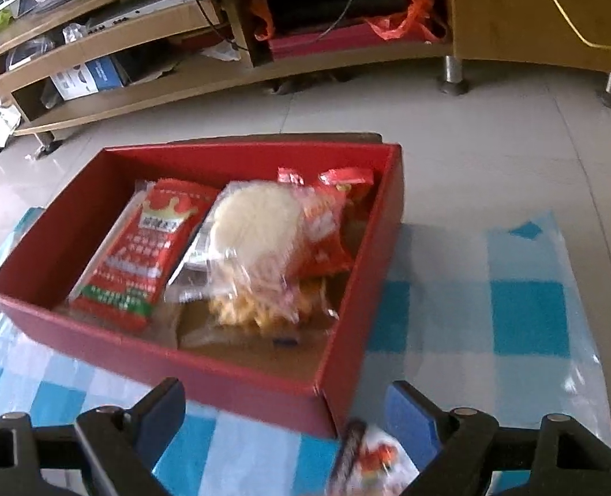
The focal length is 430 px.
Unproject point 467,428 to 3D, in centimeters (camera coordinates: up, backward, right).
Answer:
(-3.8, -8.2, 3.5)

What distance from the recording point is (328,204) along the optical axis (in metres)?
0.284

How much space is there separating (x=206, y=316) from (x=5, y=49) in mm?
980

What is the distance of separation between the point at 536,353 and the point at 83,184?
1.279 feet

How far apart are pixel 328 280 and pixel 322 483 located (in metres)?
0.119

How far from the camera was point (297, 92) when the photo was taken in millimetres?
950

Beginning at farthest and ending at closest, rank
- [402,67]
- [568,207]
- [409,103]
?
[402,67] → [409,103] → [568,207]

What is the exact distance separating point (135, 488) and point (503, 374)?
8.97 inches

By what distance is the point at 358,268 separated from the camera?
0.215 metres

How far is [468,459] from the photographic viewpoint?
0.069m

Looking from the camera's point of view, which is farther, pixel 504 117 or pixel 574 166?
pixel 504 117

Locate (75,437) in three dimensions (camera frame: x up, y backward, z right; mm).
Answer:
(-39, -75, -48)

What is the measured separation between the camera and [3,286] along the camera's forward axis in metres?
0.285

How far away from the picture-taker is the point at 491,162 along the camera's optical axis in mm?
703

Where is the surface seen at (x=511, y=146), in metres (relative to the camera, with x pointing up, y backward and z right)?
(0.194, -0.719, 0.380)

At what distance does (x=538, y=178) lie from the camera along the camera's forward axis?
66.1cm

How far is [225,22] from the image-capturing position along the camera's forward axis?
0.746 meters

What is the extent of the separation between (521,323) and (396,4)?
0.681 m

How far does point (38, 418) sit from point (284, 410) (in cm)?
21.1

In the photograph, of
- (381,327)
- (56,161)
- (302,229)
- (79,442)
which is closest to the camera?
(79,442)

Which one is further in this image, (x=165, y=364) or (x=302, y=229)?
(x=302, y=229)

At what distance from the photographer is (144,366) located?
0.757ft

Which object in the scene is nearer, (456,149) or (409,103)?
(456,149)
